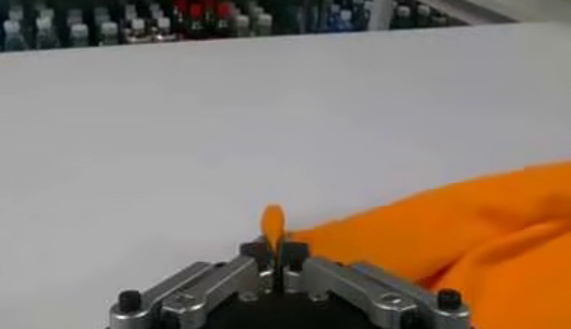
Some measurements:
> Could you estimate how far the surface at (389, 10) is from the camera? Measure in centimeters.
Roughly 124.8cm
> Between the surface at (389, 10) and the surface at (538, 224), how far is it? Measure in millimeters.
Roughly 1042mm
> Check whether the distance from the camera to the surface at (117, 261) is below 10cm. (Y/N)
N
